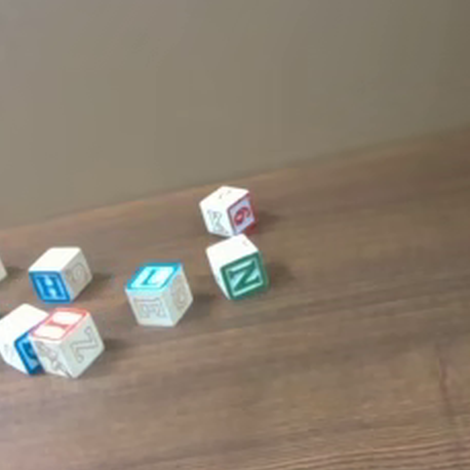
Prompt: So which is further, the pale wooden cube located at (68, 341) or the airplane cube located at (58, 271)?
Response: airplane cube

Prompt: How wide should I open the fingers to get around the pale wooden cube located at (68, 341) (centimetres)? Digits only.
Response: 4.0

